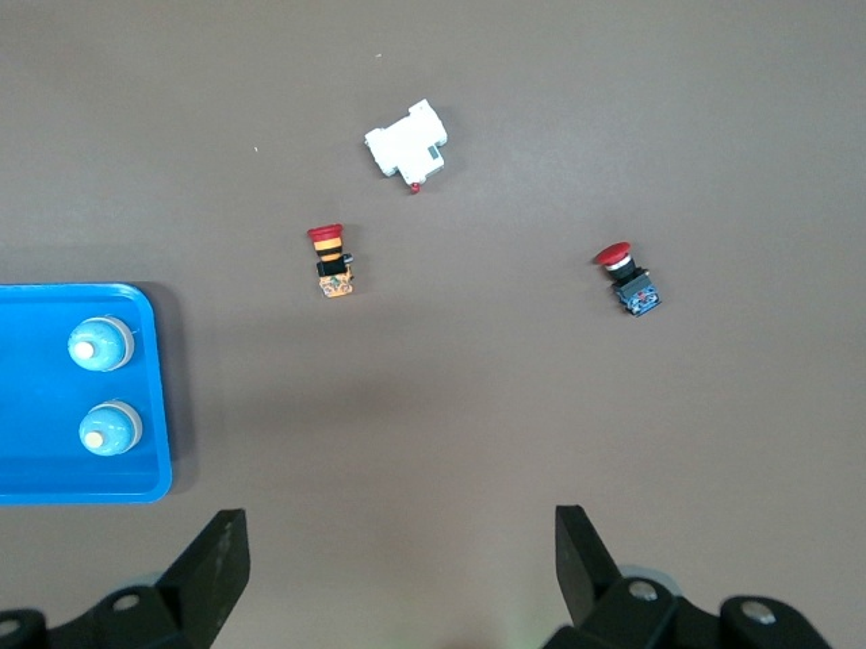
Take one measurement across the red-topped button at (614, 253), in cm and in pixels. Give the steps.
True size ≈ 3.7 cm
Edge pixels: (597, 262), (630, 246)
Size in pixels = √((630 − 597)² + (262 − 246)²) = 37 px
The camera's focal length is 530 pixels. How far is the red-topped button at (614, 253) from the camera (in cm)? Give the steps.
Distance = focal length × true size / size in pixels = 530 × 3.7 / 37 = 53.0 cm
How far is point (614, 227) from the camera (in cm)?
58.0
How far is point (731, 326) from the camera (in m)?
0.596
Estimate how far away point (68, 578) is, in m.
0.673
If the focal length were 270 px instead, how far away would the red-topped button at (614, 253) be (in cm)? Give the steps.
Distance = focal length × true size / size in pixels = 270 × 3.7 / 37 = 27.0 cm
